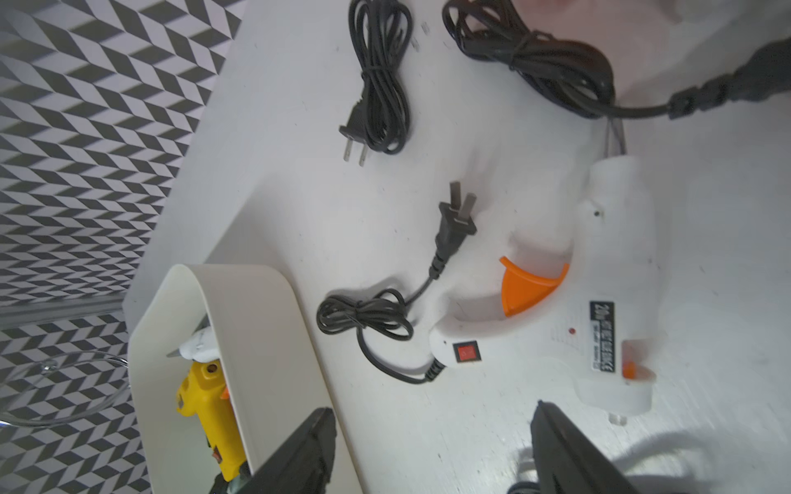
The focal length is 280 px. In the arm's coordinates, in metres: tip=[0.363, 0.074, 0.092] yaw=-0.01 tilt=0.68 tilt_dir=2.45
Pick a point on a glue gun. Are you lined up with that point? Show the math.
Glue gun: at (589, 318)
Where the gripper would land if lowered straight down: (478, 342)
Gap right in the image ~ 0.051 m
Gap up in the image ~ 0.022 m
Image right, in the arm's axes = (cos(yaw), sin(yaw)) = (cos(-0.01), sin(-0.01)) = (1.000, -0.010)
Image up, in the arm's axes = (-sin(yaw), cos(yaw)) = (0.010, 1.000)
Move = gap right * image right + gap up * image up = 0.051 * (1.000, -0.010) + 0.022 * (0.010, 1.000) = (0.051, 0.021) m
New position = tip + move = (0.363, 0.074) + (0.051, 0.021) = (0.414, 0.095) m
Length of the move = sqrt(0.051**2 + 0.021**2) = 0.055 m
Lined up (within 0.02 m)? 0.055 >= 0.02, so no
